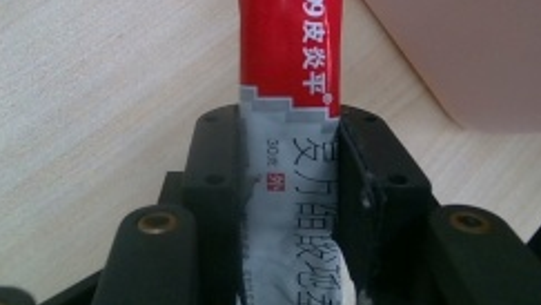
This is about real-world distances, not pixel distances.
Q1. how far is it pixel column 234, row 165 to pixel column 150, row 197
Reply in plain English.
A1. A straight line from pixel column 234, row 165 to pixel column 150, row 197 would be 8.5 cm long.

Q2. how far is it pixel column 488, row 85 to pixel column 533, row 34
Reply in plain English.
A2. The vector from pixel column 488, row 85 to pixel column 533, row 34 has a length of 3.2 cm.

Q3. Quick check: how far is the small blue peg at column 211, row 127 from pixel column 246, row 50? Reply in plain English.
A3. I can't see the small blue peg here.

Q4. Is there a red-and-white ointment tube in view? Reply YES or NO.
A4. YES.

